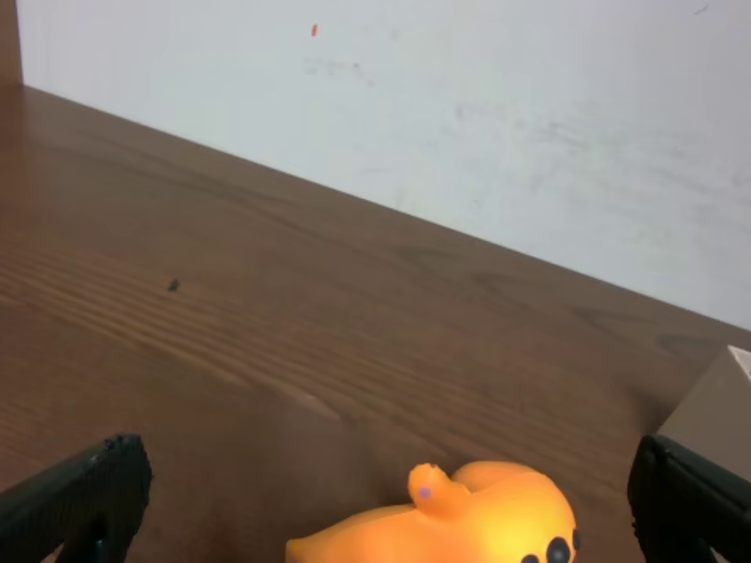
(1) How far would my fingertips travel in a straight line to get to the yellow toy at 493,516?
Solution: 14.3 centimetres.
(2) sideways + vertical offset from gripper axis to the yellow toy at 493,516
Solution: Right 4.8 centimetres; down 11.0 centimetres.
